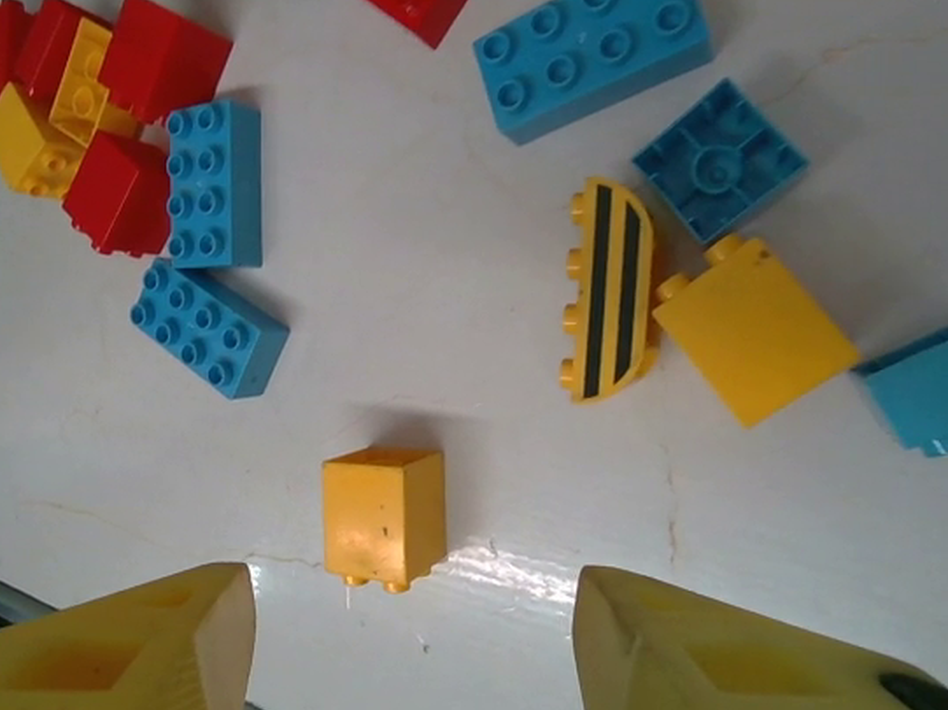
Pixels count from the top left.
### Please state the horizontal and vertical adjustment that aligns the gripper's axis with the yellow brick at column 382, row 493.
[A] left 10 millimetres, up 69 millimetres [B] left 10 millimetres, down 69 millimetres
[B]

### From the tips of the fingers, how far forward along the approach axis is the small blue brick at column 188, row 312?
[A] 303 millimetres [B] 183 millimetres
[B]

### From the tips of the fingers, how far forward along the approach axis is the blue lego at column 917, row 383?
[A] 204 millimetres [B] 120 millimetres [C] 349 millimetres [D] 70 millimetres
[D]

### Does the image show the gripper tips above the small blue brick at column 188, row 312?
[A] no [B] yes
[A]

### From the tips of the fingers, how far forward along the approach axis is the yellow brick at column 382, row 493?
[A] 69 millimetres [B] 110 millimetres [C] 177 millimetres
[B]

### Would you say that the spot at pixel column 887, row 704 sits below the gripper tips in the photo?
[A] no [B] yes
[B]

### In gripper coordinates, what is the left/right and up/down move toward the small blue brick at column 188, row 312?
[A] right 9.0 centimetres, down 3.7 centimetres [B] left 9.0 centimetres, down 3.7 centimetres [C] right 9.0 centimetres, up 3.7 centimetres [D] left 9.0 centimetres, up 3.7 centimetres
[B]

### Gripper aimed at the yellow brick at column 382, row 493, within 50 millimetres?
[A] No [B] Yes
[A]

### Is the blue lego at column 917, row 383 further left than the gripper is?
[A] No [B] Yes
[A]

